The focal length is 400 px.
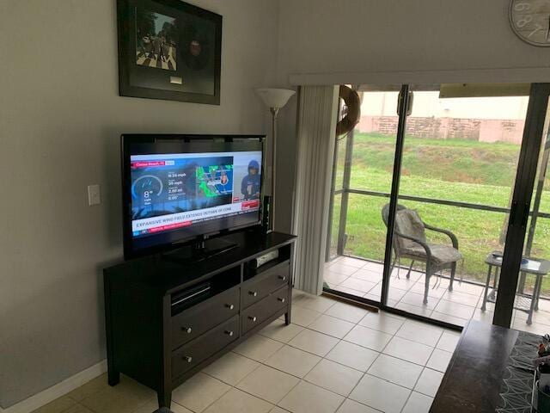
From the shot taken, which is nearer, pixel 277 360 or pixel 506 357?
pixel 506 357

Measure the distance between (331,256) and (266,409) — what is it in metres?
1.89

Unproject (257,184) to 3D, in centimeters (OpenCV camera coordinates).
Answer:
(-13, -16, 295)

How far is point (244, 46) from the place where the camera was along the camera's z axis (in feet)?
10.5

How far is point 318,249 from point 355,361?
113 centimetres

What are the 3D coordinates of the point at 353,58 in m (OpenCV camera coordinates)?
(0.62, -1.16, 3.17)

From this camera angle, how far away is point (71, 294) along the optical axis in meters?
2.20

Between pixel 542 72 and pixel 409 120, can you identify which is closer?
pixel 542 72

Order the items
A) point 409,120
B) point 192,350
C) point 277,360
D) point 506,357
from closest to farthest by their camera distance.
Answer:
1. point 506,357
2. point 192,350
3. point 277,360
4. point 409,120

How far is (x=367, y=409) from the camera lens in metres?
2.24

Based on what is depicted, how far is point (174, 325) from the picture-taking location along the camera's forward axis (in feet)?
6.85

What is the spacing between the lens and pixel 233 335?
8.37 ft

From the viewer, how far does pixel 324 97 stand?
333 cm

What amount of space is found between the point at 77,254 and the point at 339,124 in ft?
7.57

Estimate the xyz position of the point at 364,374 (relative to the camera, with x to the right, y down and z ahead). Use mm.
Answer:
(566, 1058, 2551)

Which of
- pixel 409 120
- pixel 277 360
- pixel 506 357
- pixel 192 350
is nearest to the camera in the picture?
pixel 506 357

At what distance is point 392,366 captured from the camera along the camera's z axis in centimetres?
265

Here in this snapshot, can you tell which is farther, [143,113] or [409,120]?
[409,120]

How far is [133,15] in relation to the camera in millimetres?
2260

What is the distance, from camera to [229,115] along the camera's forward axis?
316 cm

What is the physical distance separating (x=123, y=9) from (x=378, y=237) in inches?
102

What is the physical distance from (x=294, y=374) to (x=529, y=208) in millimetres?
1937

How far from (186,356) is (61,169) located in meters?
1.18
